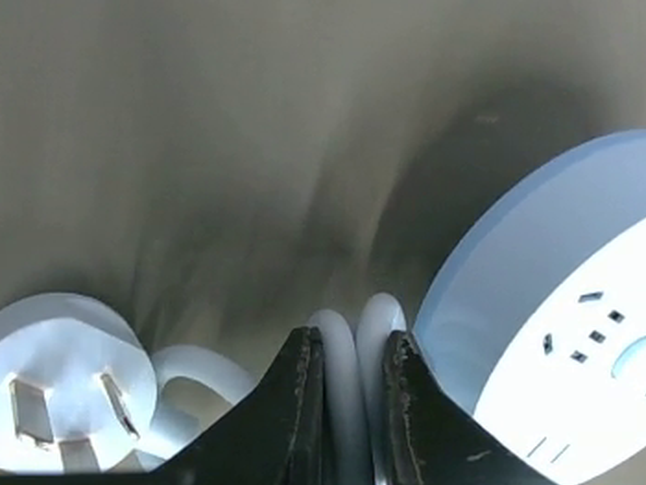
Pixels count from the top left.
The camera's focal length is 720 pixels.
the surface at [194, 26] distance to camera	0.139 m
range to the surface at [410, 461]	0.081 m
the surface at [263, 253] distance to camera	0.172 m
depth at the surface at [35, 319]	0.139 m
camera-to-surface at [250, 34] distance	0.145 m
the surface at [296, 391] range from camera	0.107 m
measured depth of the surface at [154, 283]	0.161 m
